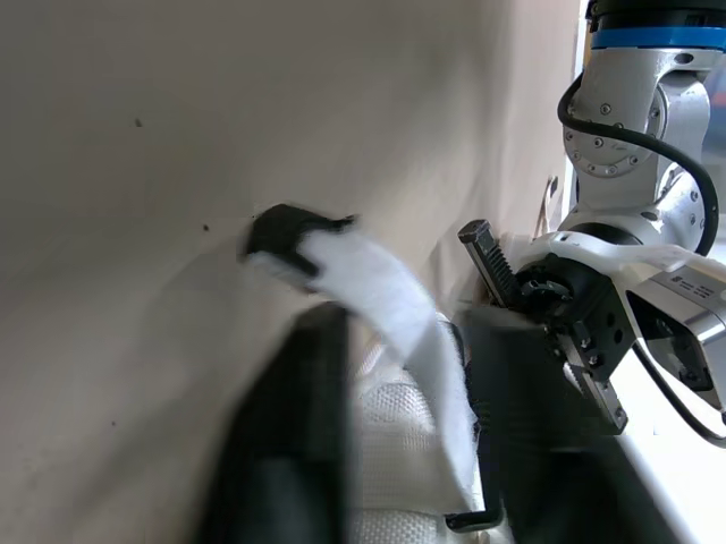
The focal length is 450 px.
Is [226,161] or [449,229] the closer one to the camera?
[226,161]

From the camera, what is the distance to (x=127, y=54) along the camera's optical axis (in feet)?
0.226

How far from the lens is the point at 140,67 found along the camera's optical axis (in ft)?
0.233

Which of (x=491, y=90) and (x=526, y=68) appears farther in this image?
(x=526, y=68)

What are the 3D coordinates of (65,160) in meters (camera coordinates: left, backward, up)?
(0.042, -0.063, 0.017)

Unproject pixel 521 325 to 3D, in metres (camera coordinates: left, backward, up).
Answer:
(-0.029, -0.082, -0.009)

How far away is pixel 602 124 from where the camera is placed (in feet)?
0.743

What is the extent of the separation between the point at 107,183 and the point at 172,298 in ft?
0.079

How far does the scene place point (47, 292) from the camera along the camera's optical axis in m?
0.064

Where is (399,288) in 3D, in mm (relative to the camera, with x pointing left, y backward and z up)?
(-7, -86, -2)

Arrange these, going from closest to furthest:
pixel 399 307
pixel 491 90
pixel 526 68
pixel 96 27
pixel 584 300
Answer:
pixel 96 27, pixel 399 307, pixel 584 300, pixel 491 90, pixel 526 68

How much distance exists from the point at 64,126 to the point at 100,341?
0.033 meters

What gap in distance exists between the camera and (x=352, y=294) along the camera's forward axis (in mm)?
80

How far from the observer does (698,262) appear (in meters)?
0.170

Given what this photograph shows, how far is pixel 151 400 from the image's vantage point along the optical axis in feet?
0.270

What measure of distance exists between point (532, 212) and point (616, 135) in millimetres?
238

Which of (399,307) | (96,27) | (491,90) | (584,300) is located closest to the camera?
(96,27)

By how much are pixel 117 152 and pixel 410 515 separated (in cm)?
10.4

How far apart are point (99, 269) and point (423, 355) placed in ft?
0.188

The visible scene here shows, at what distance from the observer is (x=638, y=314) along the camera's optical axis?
0.181m

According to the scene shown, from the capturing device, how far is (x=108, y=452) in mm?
76

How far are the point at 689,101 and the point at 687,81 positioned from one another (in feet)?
0.038
